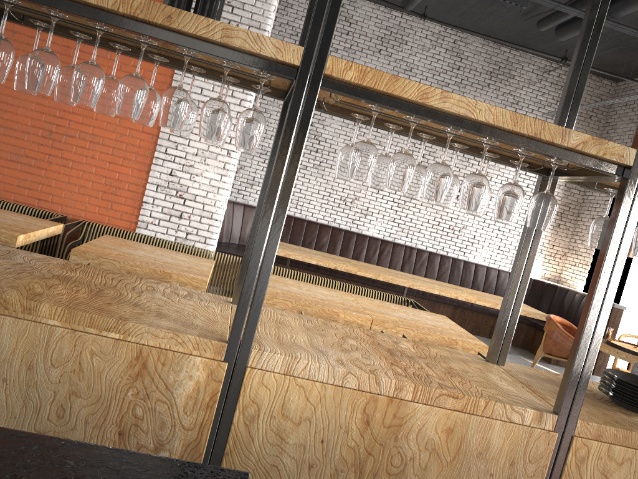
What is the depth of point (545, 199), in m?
2.066
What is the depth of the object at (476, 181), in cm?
207.3
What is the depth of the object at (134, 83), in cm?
187.8
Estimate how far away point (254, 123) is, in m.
2.174
